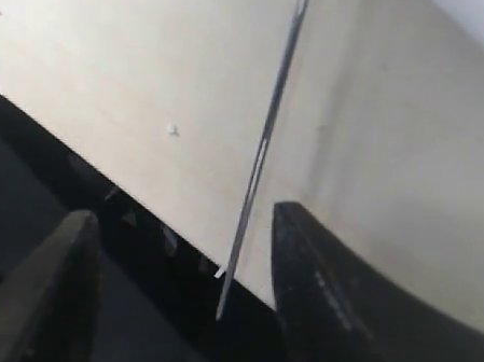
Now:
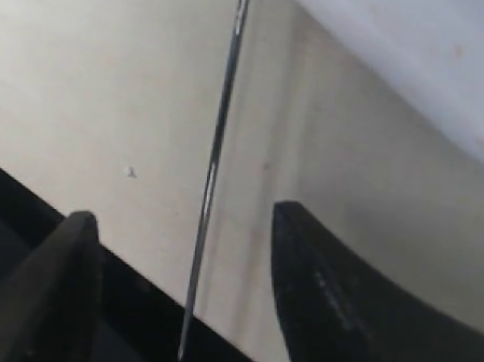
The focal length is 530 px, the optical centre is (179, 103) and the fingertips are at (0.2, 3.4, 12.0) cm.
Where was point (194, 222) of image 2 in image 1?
[241, 185]
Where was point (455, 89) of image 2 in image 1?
out of view
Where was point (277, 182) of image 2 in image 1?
[335, 145]
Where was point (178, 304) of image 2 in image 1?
[218, 266]
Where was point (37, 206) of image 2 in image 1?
[73, 162]
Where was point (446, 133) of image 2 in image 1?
out of view
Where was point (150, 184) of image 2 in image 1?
[194, 143]
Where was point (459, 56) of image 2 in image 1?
out of view
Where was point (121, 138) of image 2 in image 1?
[166, 95]
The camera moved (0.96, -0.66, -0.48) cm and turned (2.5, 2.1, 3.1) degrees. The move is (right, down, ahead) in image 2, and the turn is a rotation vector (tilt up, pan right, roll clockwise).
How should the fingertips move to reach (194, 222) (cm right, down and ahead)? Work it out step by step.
Same point in image 1: (241, 185)
Lens distortion: small
With the camera's turn undone = (241, 185) rotated by (-2.5, -2.1, -3.1) degrees = (227, 206)
Shift in x = 227 − 194 = 33 px
Pixels from centre = 227 − 179 = 48 px
Depth = (focal length × move right − pixels from centre × move ahead) ÷ shift = (530 × 0.96 − 48 × (-0.48)) ÷ 33 = (508.8 − (-23.04)) ÷ 33 = 531.84 ÷ 33 = 16.1 cm
Right of the camera = (x − centre x) × depth ÷ focal length = (194 − 179) × 16.1 ÷ 530 = 0.5 cm
Down from the camera = (y − centre y) × depth ÷ focal length = (222 − 103) × 16.1 ÷ 530 = 3.6 cm
Offset = (right, down, depth) − fingertips = (0.5, 3.6, 16.1) − (0.2, 3.4, 12.0) = (0.3, 0.2, 4.1) cm
Between the fingers? no
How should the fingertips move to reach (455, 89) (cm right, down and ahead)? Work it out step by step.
Same point in image 1: out of view, so can't triangulate
Depth by eye ≈ 10.1 cm
Right of the camera = (x − centre x) × depth ÷ focal length = (455 − 179) × 10.1 ÷ 530 = 5.3 cm
Down from the camera = (y − centre y) × depth ÷ focal length = (89 − 103) × 10.1 ÷ 530 = -0.3 cm
Offset = (right, down, depth) − fingertips = (5.3, -0.3, 10.1) − (0.2, 3.4, 12.0) = (5.1, -3.7, -1.9) cm
Between the fingers? no
